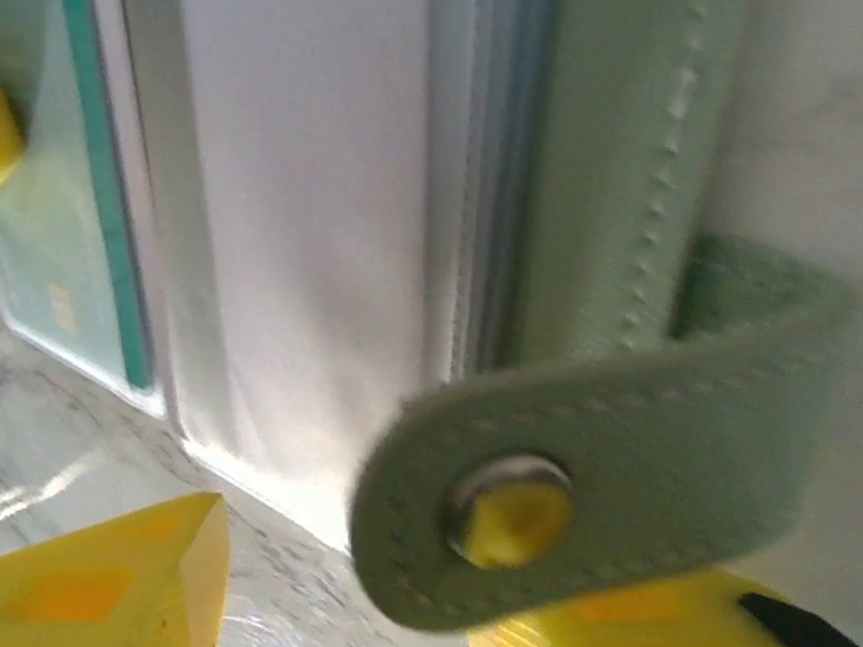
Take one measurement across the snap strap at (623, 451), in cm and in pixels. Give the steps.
True span ≈ 4.9 cm
Opposite edges: (368, 595), (842, 330)
Span in the image = √((842 - 368)² + (595 - 330)²) = 543 px
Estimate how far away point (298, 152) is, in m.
0.08
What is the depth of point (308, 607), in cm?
13.3
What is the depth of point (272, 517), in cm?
13.2
